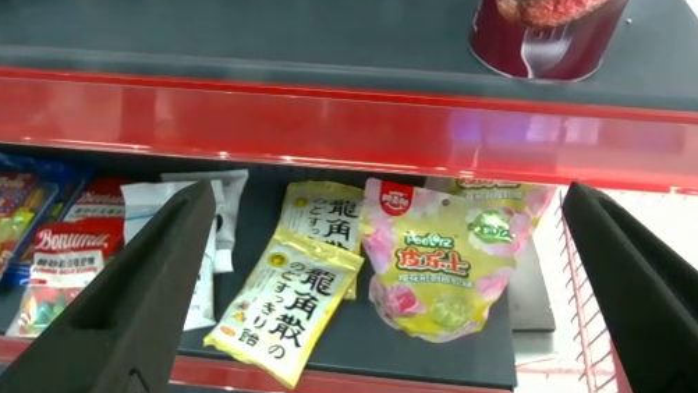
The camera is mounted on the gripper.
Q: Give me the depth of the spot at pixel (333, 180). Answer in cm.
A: 72.2 cm.
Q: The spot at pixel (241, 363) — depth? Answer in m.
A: 0.548 m.
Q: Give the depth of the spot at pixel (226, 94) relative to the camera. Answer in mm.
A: 235 mm.
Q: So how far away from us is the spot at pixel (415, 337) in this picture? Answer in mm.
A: 569 mm.
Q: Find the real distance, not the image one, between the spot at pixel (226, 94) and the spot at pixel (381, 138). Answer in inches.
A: 3.2 in.
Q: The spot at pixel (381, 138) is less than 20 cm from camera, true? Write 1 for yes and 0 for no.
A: 0
